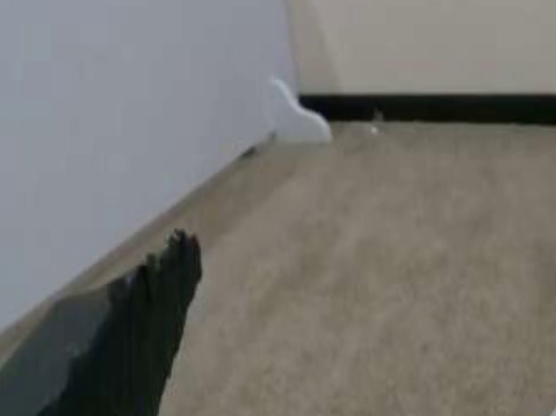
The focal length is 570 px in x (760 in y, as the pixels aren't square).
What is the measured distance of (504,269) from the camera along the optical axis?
71.3cm

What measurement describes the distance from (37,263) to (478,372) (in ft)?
2.04

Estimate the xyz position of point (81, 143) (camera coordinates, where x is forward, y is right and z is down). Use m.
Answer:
(0.915, -0.284, -0.070)

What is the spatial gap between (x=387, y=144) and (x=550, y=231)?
453mm

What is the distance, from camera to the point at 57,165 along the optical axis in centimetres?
88.5

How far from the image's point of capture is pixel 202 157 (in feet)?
3.69

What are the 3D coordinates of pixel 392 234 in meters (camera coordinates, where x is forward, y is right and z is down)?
(0.854, 0.177, 0.031)

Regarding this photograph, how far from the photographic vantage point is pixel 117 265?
96.0 cm

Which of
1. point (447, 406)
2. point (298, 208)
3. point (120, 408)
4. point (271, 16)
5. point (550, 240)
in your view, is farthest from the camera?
point (271, 16)

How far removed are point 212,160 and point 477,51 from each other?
0.55m

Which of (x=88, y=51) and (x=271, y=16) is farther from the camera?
(x=271, y=16)

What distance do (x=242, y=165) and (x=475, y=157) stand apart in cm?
48.3

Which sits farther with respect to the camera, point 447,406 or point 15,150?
point 15,150

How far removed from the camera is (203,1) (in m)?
1.12

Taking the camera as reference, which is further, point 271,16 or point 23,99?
point 271,16

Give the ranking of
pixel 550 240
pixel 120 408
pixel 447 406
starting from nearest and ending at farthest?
pixel 120 408 → pixel 447 406 → pixel 550 240

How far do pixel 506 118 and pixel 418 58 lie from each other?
8.38 inches

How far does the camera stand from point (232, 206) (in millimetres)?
1061

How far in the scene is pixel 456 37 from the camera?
113.4 cm

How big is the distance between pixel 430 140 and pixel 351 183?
0.21 m

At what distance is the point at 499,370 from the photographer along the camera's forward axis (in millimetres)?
566

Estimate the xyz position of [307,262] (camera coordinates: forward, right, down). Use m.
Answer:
(0.840, 0.045, 0.061)

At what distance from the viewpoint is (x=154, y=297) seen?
111mm
